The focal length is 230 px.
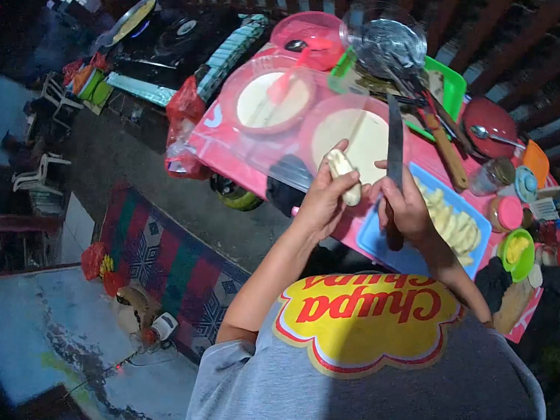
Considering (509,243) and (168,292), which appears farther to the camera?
(168,292)

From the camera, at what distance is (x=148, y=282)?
4.849 feet

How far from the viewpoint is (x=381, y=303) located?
0.213m

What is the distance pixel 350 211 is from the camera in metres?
0.508

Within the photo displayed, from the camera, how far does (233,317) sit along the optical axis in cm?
31.8

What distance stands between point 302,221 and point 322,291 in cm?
9.7

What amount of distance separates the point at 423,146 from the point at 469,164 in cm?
16.5

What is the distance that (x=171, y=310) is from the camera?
4.582 feet

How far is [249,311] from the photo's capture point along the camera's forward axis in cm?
31.2

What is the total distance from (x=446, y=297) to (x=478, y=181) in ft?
1.369

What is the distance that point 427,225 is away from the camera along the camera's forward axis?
26.6 centimetres

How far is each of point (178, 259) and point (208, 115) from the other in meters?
1.125

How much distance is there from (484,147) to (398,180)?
42.5 centimetres

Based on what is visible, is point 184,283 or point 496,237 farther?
point 184,283

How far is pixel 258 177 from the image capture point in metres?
0.556

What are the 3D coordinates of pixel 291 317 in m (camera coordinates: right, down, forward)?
(0.009, 0.111, 0.222)

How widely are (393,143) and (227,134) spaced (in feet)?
1.563

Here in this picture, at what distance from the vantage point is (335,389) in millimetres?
136

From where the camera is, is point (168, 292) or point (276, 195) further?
point (168, 292)

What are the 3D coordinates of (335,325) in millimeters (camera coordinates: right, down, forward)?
(51, 112, 199)

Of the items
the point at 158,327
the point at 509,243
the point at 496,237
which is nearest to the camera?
the point at 509,243

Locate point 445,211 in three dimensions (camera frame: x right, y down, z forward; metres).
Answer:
(0.380, 0.001, 0.436)

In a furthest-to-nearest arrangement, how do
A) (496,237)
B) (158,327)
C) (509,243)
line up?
(158,327), (496,237), (509,243)
